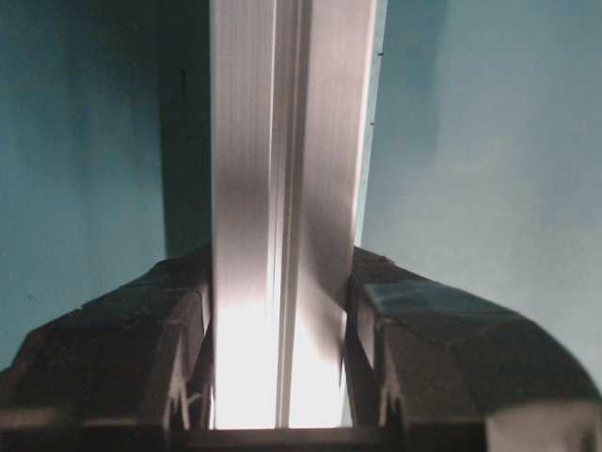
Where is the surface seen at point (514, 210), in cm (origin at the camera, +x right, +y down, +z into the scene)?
(6.5, -0.3, 17.3)

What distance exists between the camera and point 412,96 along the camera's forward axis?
0.162m

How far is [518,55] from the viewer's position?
15.6 cm

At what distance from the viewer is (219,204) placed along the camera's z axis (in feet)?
0.370

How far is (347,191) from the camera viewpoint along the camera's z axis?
11.4 centimetres

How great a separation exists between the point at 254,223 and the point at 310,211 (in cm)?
1.1

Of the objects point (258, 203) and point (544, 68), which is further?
point (544, 68)

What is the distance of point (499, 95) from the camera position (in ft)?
0.527

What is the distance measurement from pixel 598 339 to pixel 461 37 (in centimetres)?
10.4

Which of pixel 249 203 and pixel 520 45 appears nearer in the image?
pixel 249 203

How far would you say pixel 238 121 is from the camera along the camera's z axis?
0.107 metres

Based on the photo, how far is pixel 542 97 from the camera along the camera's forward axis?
16.0 cm

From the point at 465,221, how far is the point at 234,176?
8.9cm

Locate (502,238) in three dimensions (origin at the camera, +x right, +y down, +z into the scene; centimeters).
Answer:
(6.3, 0.5, 17.6)

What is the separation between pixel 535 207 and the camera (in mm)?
172

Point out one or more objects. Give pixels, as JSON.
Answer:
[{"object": "rail", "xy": [287, 236]}]

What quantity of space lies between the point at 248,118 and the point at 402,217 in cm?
8.1
